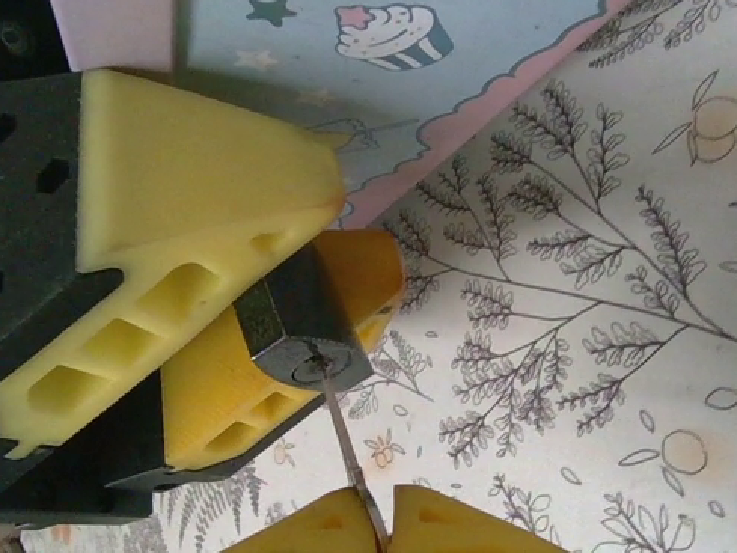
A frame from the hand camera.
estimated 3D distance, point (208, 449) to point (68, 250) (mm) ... 62
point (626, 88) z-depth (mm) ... 138
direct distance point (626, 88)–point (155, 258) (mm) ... 115
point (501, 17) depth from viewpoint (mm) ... 89
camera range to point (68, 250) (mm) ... 74
